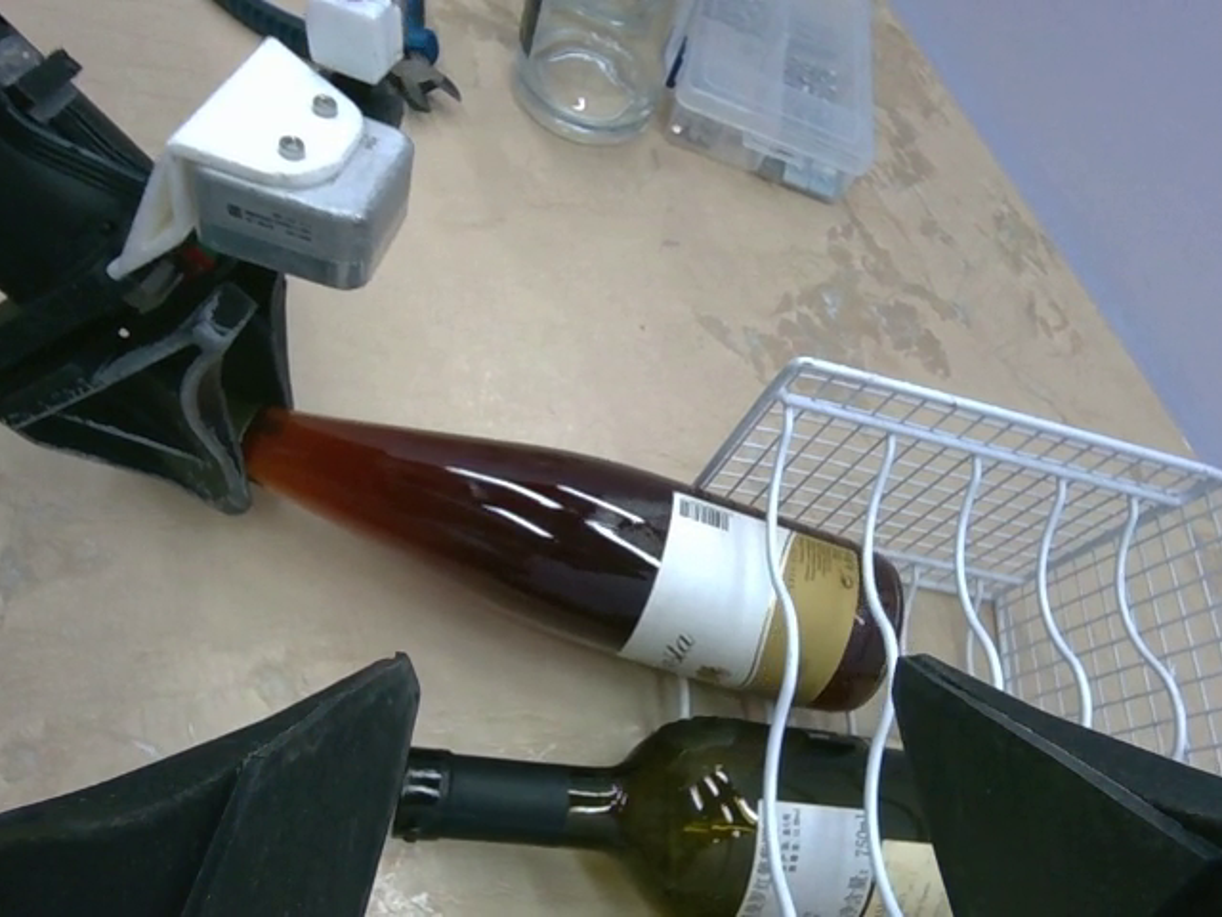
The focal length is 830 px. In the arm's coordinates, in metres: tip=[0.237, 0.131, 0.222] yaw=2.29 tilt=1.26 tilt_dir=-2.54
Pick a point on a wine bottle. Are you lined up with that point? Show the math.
Wine bottle: at (621, 558)
Spot straight below the gripper: (497, 795)
Error right in the image ~ 0.034 m
Error up in the image ~ 0.079 m
Image right, in the arm's axes = (cos(yaw), sin(yaw)) = (cos(2.29), sin(2.29)) = (-0.659, 0.752)
Image up, in the arm's axes = (-sin(yaw), cos(yaw)) = (-0.752, -0.659)
Move = error right * image right + error up * image up = 0.034 * (-0.659, 0.752) + 0.079 * (-0.752, -0.659) = (-0.082, -0.026) m
Target = tip + move = (0.237, 0.131) + (-0.082, -0.026) = (0.155, 0.105) m
Distance to move = sqrt((-0.082)**2 + (-0.026)**2) = 0.086 m
Lined up (within 0.02 m)? 0.086 >= 0.02, so no
